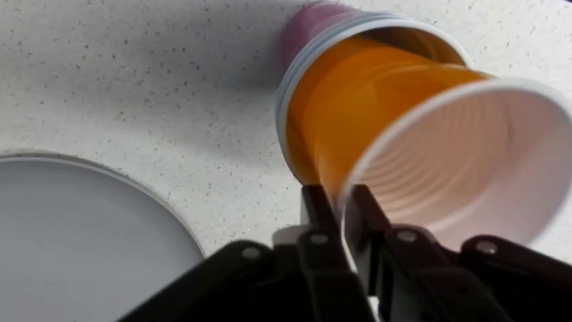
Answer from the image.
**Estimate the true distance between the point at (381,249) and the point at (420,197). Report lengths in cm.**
~8 cm

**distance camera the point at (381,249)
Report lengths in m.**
It's about 0.13 m away.

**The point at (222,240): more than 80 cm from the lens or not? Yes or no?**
No.

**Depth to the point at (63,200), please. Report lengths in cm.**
It's 37 cm away.

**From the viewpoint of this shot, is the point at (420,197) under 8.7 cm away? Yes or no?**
No.

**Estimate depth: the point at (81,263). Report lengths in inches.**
Around 16 in.

